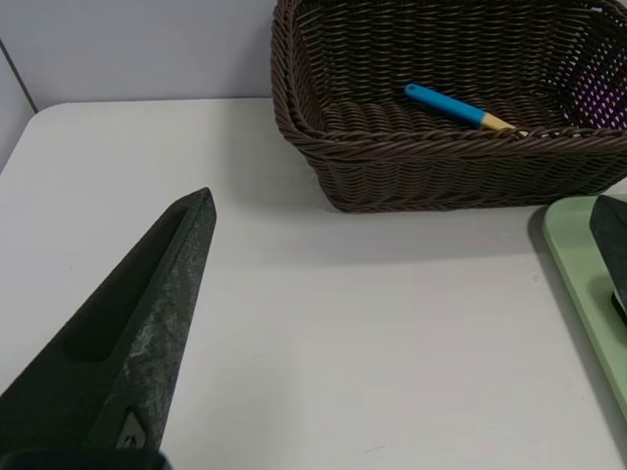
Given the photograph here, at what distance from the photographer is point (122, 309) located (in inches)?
3.40

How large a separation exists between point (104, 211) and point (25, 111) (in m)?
0.17

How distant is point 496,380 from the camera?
30.4cm

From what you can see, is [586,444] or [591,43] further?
[591,43]

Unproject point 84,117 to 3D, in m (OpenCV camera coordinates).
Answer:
(-0.211, -0.110, 0.490)

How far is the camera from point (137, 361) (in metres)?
0.08

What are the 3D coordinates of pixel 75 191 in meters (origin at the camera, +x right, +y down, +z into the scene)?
(-0.190, -0.035, 0.425)

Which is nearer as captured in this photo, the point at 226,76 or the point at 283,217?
the point at 283,217

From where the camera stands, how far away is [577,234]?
14.60 inches

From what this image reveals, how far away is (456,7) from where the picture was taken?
418mm

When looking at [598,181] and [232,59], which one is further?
[232,59]

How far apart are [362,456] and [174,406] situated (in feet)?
0.37

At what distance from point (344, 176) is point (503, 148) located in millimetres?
104

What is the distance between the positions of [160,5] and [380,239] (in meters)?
0.27

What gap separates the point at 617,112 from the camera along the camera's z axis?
15.46 inches

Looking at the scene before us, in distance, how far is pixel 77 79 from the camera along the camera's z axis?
486 millimetres

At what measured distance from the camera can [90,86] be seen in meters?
0.49

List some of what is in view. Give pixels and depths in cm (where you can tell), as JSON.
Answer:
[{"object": "green tray", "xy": [591, 252]}, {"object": "dark brown wicker basket", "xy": [489, 166], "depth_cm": 33.4}, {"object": "blue handle", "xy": [460, 108], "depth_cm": 43.5}]
